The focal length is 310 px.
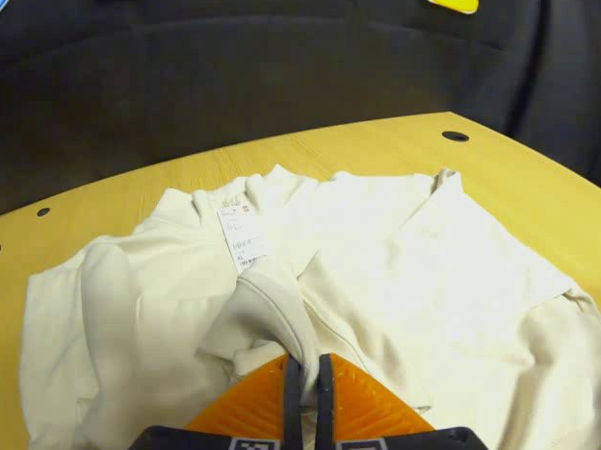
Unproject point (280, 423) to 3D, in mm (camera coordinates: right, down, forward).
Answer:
(-7, 70, 77)

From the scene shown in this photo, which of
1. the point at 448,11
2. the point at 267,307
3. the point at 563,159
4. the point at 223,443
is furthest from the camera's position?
the point at 563,159

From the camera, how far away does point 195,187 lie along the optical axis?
0.377 m

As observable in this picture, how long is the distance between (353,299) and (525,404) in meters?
0.144

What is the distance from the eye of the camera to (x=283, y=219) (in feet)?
0.990

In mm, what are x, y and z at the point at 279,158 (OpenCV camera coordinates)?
(-29, -105, 417)

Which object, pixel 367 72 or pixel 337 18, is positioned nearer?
pixel 337 18

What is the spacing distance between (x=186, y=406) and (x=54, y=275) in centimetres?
21.2

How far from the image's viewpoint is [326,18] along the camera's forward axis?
0.314m

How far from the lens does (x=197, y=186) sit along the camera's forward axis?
37.8cm

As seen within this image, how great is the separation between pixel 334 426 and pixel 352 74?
445 mm

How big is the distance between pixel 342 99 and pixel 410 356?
0.398 m

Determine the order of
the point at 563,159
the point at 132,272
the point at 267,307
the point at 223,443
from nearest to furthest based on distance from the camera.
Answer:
the point at 223,443 → the point at 267,307 → the point at 132,272 → the point at 563,159

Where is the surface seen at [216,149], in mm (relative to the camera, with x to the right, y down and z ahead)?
(-133, -135, 460)

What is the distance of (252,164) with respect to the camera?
1.333ft

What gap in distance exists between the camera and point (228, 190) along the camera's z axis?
0.343 m

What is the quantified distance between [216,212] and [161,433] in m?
0.273

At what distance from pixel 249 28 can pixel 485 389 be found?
0.475m

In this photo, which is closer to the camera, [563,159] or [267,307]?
[267,307]

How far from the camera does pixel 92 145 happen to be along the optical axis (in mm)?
373

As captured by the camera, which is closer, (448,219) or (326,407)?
(326,407)

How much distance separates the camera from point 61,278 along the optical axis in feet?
0.780

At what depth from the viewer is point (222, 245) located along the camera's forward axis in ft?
0.919
